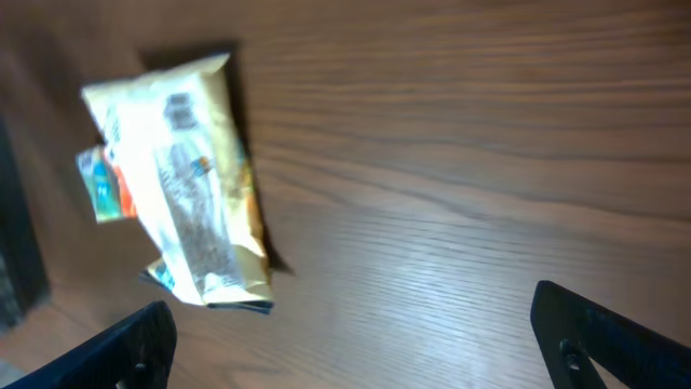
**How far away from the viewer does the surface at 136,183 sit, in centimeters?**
It's roughly 25.8 cm from the lens.

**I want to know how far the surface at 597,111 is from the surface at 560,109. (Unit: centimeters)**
About 1.7 cm.

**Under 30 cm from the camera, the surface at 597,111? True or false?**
true

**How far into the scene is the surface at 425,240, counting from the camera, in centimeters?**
Its depth is about 24.5 cm.

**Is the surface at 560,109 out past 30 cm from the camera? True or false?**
false

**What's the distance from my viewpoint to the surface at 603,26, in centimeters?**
Around 17.3 cm.

